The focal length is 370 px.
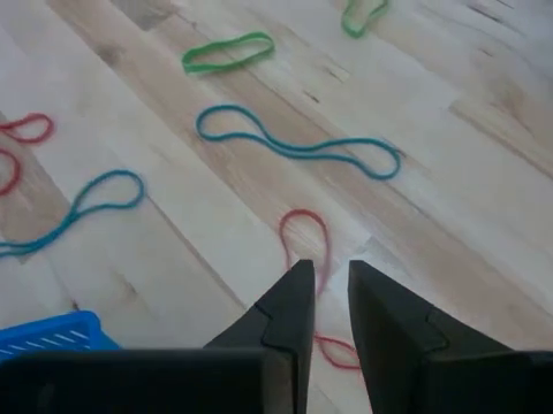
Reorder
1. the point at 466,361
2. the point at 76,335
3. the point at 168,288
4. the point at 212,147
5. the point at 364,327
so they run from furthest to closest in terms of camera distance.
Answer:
the point at 212,147 > the point at 168,288 > the point at 76,335 > the point at 364,327 > the point at 466,361

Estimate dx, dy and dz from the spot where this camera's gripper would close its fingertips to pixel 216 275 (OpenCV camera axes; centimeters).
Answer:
(-5.4, 2.3, 12.7)

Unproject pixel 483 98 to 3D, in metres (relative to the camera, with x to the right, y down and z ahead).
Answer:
(0.153, -0.081, 0.268)

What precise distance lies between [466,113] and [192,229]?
0.691 ft

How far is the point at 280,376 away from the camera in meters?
0.040

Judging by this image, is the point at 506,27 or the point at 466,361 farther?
the point at 506,27

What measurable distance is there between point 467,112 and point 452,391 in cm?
26.3

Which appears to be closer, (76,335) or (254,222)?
(76,335)

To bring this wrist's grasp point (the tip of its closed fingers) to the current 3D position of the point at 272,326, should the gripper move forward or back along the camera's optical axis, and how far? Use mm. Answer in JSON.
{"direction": "back", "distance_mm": 42}

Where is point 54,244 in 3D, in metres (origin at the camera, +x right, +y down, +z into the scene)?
(-0.147, 0.025, 0.255)

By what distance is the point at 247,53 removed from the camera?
1.012 feet

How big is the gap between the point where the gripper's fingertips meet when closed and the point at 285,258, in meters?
0.128

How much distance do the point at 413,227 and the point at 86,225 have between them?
216 mm

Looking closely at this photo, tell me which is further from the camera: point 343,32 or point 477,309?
point 343,32

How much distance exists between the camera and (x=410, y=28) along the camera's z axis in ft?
0.992

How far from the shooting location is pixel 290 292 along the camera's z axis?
0.266 feet

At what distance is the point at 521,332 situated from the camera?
203mm

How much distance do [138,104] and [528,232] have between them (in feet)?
0.957

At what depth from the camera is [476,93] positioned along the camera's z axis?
271 millimetres

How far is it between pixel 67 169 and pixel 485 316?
29.6cm

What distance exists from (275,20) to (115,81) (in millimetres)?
142

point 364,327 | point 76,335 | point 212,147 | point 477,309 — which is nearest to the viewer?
point 364,327

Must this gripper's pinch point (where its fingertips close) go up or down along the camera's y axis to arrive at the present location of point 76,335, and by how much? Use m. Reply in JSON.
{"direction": "down", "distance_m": 0.042}

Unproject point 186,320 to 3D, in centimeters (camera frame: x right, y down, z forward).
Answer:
(-5.4, 6.8, 22.6)

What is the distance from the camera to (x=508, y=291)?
21.3cm

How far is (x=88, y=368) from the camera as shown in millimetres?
36

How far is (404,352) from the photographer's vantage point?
0.210 ft
